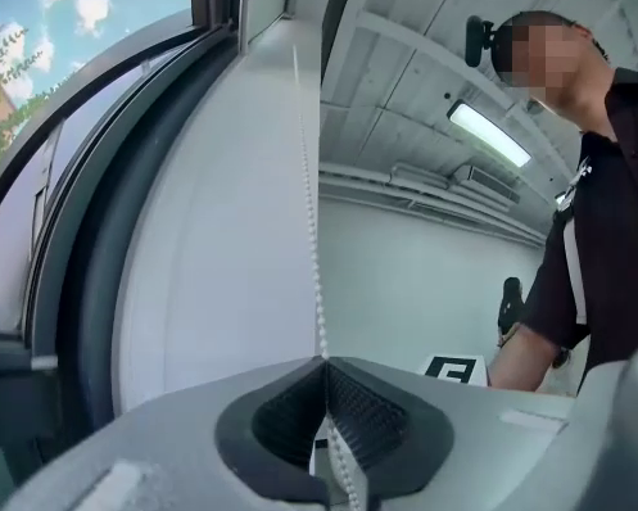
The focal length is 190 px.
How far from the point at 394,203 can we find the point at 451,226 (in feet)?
3.317

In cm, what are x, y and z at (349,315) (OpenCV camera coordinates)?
(28.0, 54.1, 169.7)

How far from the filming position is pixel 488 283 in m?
2.251

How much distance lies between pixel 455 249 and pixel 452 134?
57.10 inches

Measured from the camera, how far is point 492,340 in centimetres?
195.8

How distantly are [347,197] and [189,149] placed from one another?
1.891m

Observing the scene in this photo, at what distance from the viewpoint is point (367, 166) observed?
198.0 cm

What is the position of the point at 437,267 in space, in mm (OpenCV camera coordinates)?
(1409, 133, 2108)

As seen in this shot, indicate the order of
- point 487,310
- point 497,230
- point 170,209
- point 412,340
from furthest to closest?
point 497,230 > point 487,310 > point 412,340 > point 170,209

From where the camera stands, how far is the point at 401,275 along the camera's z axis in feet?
6.430

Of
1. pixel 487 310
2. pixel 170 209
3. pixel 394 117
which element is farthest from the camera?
pixel 487 310

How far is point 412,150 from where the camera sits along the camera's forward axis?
173.1cm

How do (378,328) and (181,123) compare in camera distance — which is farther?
(378,328)

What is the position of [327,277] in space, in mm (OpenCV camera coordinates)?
(82, 205, 1761)

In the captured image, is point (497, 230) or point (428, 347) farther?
point (497, 230)

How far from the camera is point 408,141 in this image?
1.636 metres

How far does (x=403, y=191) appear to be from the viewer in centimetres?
191.1

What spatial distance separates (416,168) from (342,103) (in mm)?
1068

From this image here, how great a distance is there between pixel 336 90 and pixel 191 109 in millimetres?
1446

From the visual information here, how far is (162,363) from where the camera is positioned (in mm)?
154

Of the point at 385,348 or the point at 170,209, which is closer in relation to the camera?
the point at 170,209

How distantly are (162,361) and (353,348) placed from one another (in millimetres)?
1687

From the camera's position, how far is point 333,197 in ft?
6.492
